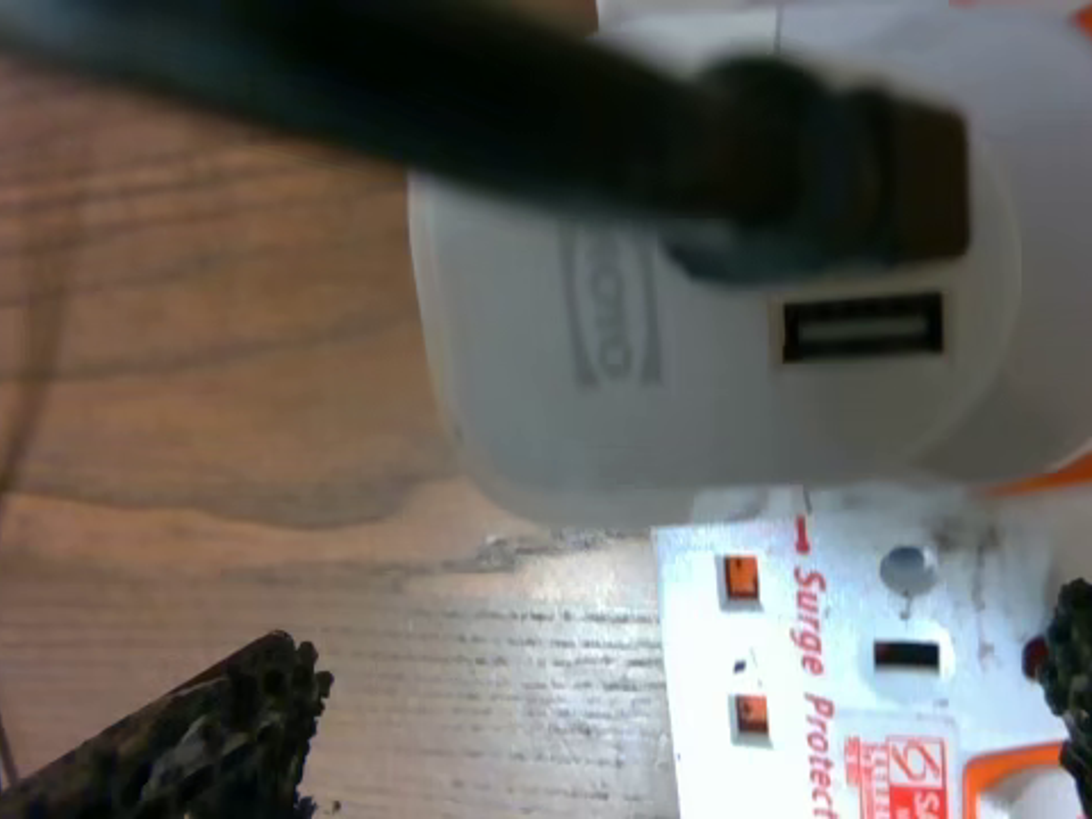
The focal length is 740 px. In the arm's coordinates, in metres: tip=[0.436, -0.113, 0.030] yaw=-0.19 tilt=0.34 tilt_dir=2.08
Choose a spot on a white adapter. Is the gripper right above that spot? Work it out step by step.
White adapter: pixel (644, 387)
Where the gripper would land: (675, 618)
Error right in the picture ≈ 0.004 m
Error up in the picture ≈ 0.041 m
Picture right, in the arm's axes = (cos(yaw), sin(yaw)) = (cos(-0.19), sin(-0.19)) = (0.982, -0.189)
Picture up, in the arm's axes = (-sin(yaw), cos(yaw)) = (0.189, 0.982)
Move = error right · picture right + error up · picture up = 0.004 · (0.982, -0.189) + 0.041 · (0.189, 0.982) = (0.012, 0.040) m
New position = tip + move = (0.436, -0.113) + (0.012, 0.040) = (0.448, -0.073) m
Length of the move = √(0.012² + 0.040²) = 0.042 m
Lined up (within 0.02 m)? 0.042 ≥ 0.02, so no
